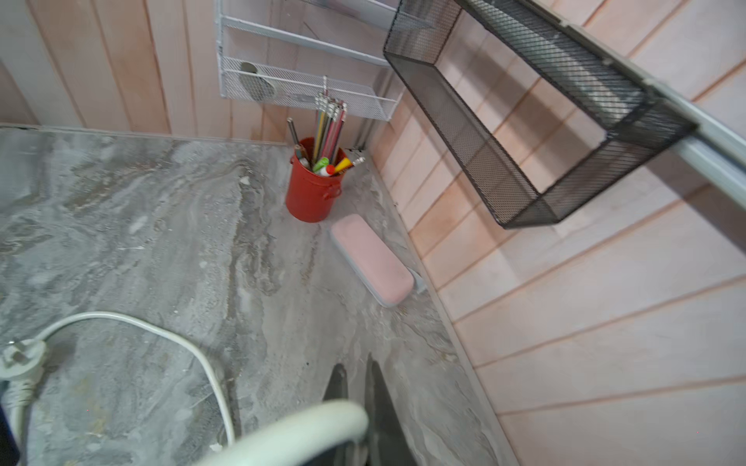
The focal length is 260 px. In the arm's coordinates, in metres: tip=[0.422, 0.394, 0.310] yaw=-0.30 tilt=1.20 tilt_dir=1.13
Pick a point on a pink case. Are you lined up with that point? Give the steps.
Pink case: at (379, 267)
Spot straight below the gripper: (277, 442)
Error right in the picture ≈ 0.122 m
Error up in the picture ≈ 0.225 m
Picture right, in the arm's axes = (cos(yaw), sin(yaw)) = (cos(-0.30), sin(-0.30)) = (0.955, -0.296)
Picture up, in the arm's axes = (-sin(yaw), cos(yaw)) = (0.296, 0.955)
Move = error right × picture right + error up × picture up = 0.122 × (0.955, -0.296) + 0.225 × (0.296, 0.955) = (0.183, 0.179) m
New position = tip + move = (0.422, 0.394) + (0.183, 0.179) = (0.605, 0.573) m
Distance to move = √(0.183² + 0.179²) = 0.256 m
Lined up (within 0.02 m)? 0.256 ≥ 0.02, so no
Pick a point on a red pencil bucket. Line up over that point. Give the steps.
Red pencil bucket: at (314, 191)
Spot straight below the gripper: (277, 442)
Error right in the picture ≈ -0.011 m (measured parallel to the ground, though from here the point appears right of the landing spot)
Error up in the picture ≈ 0.309 m
Picture right, in the arm's axes = (cos(yaw), sin(yaw)) = (cos(-0.30), sin(-0.30)) = (0.955, -0.296)
Picture up, in the arm's axes = (-sin(yaw), cos(yaw)) = (0.296, 0.955)
Move = error right × picture right + error up × picture up = -0.011 × (0.955, -0.296) + 0.309 × (0.296, 0.955) = (0.081, 0.298) m
New position = tip + move = (0.422, 0.394) + (0.081, 0.298) = (0.503, 0.692) m
Distance to move = √(0.081² + 0.298²) = 0.309 m
Lined up to begin with (within 0.02 m)? 0.309 ≥ 0.02, so no
